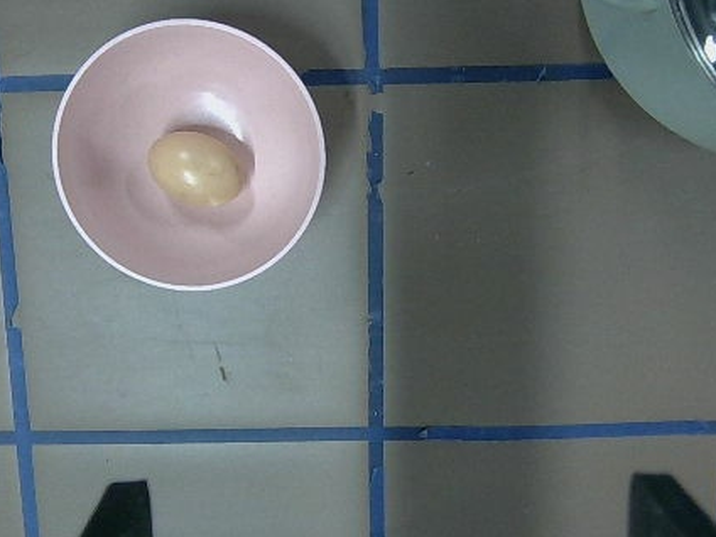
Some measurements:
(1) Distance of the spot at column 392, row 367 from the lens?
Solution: 52.9 centimetres.
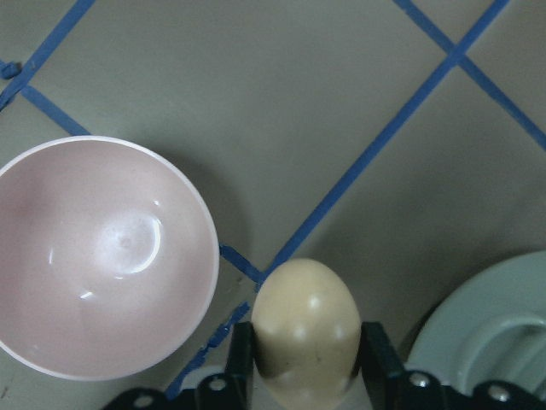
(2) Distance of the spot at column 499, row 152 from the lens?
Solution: 32.5 centimetres.
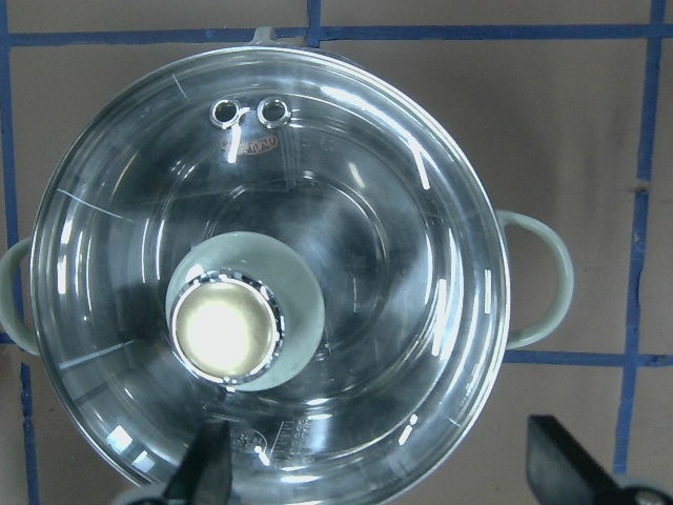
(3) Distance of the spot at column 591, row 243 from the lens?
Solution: 35.9 centimetres.
